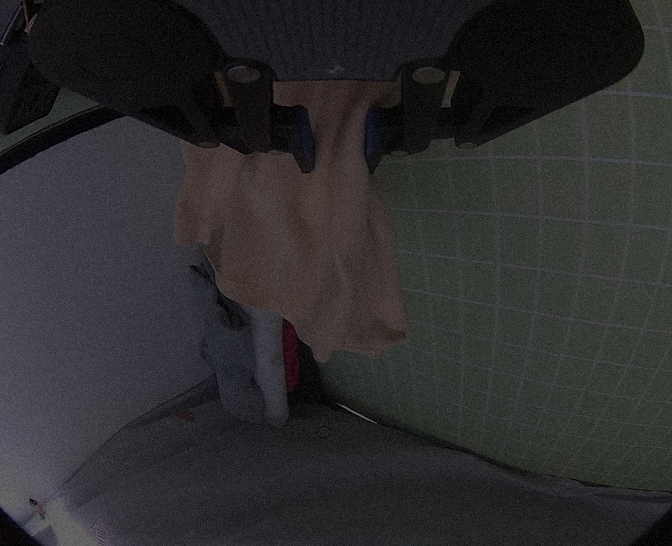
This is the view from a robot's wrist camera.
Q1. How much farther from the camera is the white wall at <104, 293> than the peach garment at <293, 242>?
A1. 0.329 meters

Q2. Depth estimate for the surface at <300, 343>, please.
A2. 0.545 meters

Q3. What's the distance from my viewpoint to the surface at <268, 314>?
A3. 0.441 meters

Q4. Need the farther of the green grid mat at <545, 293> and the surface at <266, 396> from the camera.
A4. The surface at <266, 396>

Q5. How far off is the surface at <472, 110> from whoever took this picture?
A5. 0.072 meters

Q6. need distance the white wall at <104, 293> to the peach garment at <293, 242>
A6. 0.557 meters

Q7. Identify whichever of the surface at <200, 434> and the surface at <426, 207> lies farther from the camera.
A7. The surface at <200, 434>

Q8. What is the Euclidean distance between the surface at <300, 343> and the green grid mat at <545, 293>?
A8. 0.428 meters

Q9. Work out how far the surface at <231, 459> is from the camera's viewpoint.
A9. 0.452 meters

